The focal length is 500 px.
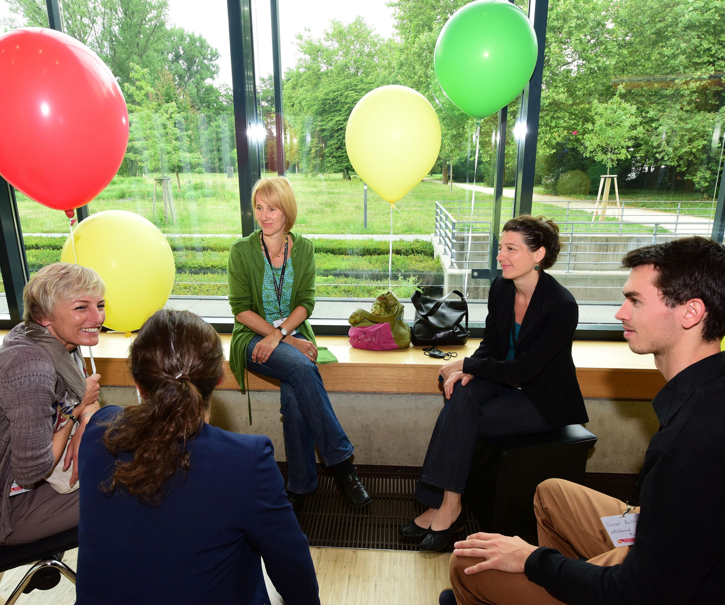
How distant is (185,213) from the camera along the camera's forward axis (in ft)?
9.86

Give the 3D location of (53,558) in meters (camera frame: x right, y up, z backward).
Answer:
(-0.98, -0.81, -1.57)

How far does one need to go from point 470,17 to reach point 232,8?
133 cm

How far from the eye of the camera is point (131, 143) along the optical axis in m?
2.89

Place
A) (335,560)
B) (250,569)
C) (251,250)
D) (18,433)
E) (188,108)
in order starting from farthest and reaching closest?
(188,108)
(251,250)
(335,560)
(18,433)
(250,569)

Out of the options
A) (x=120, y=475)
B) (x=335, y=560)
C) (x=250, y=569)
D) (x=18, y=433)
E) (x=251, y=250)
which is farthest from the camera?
(x=251, y=250)

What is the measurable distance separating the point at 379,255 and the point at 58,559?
2.09m

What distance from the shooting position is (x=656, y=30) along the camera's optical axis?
2578mm

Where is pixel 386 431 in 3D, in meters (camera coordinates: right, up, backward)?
(0.13, -0.69, -2.63)

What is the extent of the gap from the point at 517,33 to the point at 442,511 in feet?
6.58

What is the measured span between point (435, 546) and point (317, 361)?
989 mm

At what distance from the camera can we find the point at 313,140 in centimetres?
286

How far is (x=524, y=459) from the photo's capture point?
1.93m

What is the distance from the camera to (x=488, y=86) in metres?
2.18

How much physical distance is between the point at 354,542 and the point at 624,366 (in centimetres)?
156

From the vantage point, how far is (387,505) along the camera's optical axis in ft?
7.54

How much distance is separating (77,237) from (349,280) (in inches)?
57.7

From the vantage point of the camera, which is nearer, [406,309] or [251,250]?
[251,250]

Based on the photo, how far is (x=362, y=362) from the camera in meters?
2.53

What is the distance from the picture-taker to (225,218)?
2.99 m

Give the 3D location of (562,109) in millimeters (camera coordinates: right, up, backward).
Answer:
(1090, 1056, -2722)

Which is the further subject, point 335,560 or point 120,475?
point 335,560
